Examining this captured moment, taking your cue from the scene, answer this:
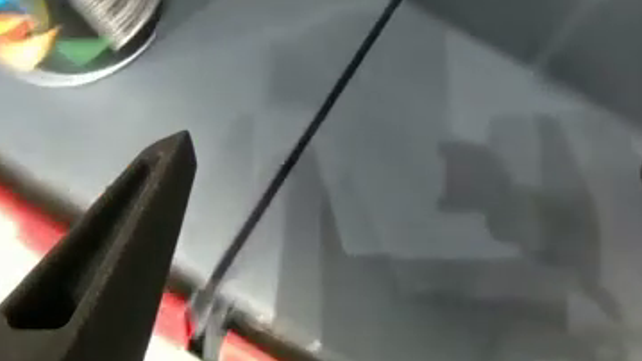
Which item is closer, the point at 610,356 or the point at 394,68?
the point at 610,356

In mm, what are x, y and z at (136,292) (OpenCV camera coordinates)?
(-28, 17, 95)

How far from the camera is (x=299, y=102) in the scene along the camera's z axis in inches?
8.41

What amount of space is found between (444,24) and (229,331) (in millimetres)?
136

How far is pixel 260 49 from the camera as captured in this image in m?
0.22

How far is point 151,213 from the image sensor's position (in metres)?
0.10

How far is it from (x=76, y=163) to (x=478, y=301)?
14.6 centimetres

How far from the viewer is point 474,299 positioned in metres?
0.19

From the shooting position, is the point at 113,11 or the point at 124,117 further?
the point at 124,117

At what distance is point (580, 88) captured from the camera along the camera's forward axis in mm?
208

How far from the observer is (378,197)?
203 mm

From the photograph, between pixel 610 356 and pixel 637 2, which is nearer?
pixel 610 356

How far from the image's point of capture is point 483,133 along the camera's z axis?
20.6 cm

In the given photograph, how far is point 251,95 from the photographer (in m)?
0.21

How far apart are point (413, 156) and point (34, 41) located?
0.12m

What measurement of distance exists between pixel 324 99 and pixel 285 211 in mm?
44

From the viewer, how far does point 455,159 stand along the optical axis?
0.20 meters

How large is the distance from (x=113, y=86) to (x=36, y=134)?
31 millimetres

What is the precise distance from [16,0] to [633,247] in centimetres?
20.3

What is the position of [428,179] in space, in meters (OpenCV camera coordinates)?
(0.038, 0.000, 0.203)

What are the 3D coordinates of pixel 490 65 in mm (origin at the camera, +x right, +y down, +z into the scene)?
(64, -43, 213)
